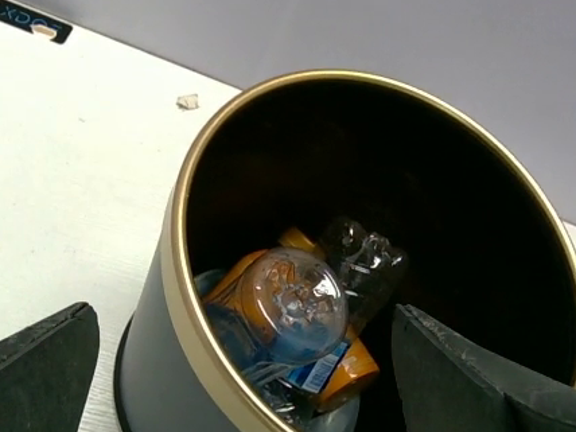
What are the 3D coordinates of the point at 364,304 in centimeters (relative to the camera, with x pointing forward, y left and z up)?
(37.0, -5.3, -6.3)

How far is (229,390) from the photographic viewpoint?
19.6 cm

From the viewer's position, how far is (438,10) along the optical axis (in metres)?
0.538

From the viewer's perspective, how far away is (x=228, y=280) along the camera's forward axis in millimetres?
403

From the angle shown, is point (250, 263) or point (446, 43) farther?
point (446, 43)

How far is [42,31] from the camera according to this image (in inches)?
23.41

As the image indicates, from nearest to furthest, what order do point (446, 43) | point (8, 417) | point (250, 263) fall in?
point (8, 417)
point (250, 263)
point (446, 43)

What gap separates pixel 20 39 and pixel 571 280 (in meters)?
0.580

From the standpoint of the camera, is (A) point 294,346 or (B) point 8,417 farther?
(A) point 294,346

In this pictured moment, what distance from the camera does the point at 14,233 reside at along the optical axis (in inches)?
18.40

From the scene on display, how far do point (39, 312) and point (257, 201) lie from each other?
224mm

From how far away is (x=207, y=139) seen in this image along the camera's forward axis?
0.240 meters

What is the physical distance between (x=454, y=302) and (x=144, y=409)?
220mm

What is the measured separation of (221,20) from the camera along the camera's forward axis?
0.585 m

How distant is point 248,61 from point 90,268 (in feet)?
0.983

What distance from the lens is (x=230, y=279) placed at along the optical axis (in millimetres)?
399

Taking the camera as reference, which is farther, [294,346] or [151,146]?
[151,146]

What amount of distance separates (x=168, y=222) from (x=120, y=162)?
1.153ft

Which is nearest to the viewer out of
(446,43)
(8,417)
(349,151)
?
(8,417)

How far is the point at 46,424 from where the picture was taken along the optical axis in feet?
0.357

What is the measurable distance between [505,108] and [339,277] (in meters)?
0.365

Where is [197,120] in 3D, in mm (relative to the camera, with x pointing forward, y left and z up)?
(610, 104, 109)

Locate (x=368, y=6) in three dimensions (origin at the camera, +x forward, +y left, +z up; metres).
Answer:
(0.546, -0.079, 0.208)
